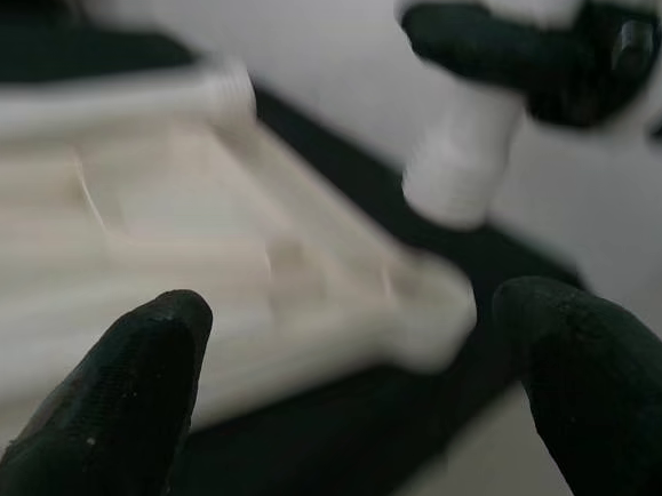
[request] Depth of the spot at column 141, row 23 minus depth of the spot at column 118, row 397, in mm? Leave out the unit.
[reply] 775
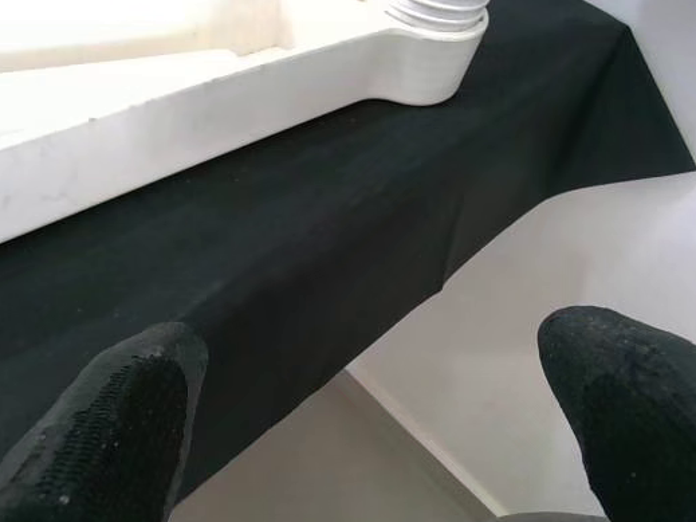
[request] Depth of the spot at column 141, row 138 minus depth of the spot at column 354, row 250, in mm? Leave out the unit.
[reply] -47
